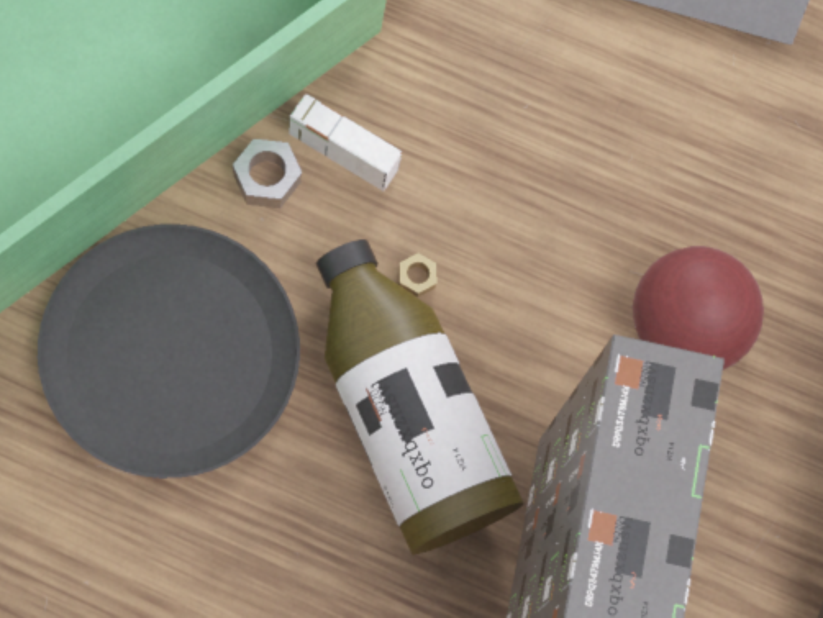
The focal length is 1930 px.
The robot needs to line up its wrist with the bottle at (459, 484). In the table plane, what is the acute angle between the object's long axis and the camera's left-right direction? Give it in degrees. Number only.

66

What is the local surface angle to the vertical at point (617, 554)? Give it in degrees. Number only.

90

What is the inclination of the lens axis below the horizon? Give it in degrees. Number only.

73

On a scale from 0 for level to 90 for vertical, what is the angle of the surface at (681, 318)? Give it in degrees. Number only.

36

